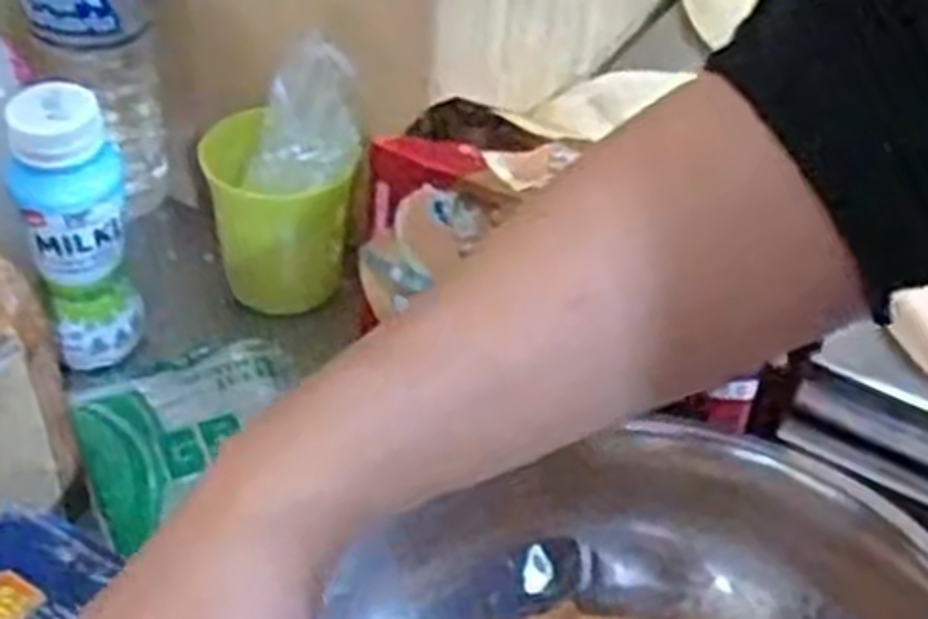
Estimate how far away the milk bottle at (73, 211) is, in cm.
61.9
